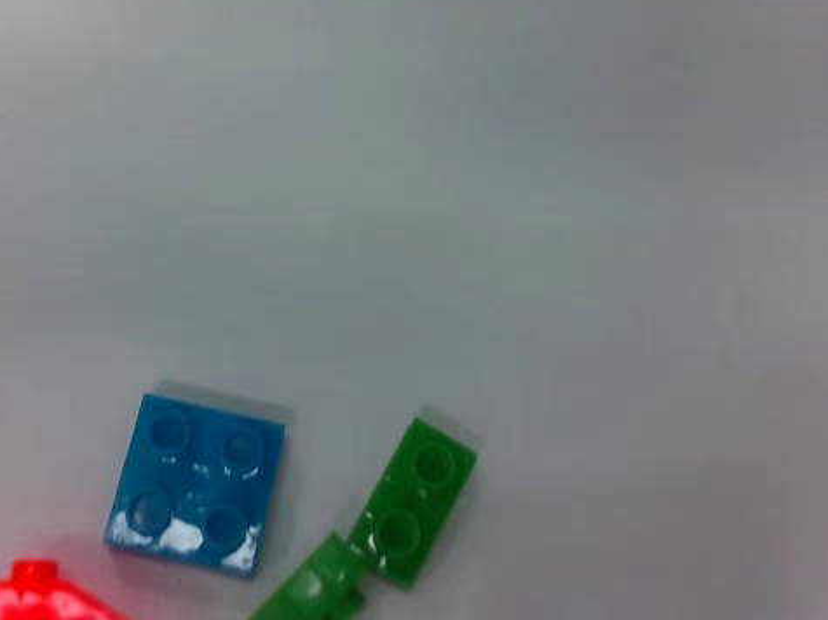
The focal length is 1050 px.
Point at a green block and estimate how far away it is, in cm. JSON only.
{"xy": [400, 525], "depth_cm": 21.5}
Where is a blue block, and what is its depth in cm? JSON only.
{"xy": [197, 479], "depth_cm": 21.7}
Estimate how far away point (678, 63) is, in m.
0.27
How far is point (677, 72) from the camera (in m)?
0.27
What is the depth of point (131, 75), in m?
0.27
